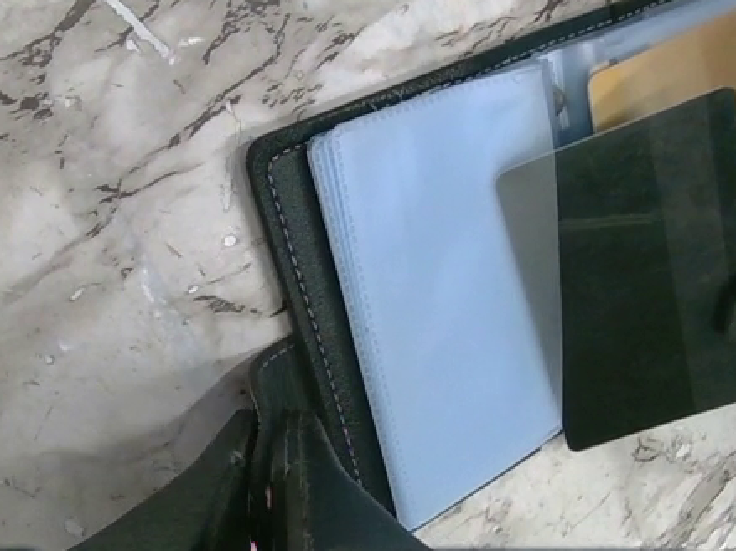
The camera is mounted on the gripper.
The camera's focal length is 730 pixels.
Q1. If I wanted my jaws lined up with the black card holder @ (x=280, y=180), how far would I slide sideways? Measure in centimetres.
A1. right: 0.3

Q2. In the direction the gripper is pointing, how far off is the black card holder @ (x=280, y=180)? Measure in centimetres. Number only.
A2. 3.1

